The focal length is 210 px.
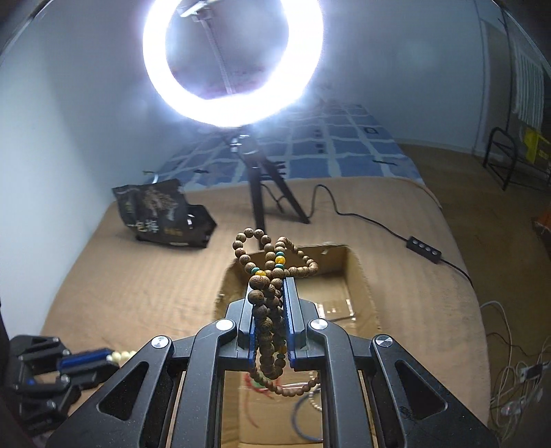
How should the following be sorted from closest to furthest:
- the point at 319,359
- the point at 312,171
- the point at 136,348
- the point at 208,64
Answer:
the point at 319,359 < the point at 208,64 < the point at 136,348 < the point at 312,171

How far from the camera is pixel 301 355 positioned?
6.8 cm

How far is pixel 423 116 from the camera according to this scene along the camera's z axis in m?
1.121

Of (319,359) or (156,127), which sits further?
(156,127)

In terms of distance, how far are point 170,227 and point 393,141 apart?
0.795 metres

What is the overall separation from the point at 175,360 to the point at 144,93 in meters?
1.037

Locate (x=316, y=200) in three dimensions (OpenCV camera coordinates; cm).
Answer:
(9.9, -6.3, 45.2)

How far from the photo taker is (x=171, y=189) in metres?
0.336

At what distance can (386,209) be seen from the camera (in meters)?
0.393

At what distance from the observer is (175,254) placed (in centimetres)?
40.3

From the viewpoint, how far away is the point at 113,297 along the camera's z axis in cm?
34.0

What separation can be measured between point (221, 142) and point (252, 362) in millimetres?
944

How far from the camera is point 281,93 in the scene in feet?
0.693

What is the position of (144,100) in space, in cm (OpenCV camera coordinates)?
(-56.1, -57.2, 68.5)

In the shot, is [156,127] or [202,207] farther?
[156,127]

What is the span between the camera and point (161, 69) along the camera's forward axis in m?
0.215

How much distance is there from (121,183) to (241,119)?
0.668 m

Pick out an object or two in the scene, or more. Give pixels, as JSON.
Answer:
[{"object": "ring light", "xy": [234, 61]}]
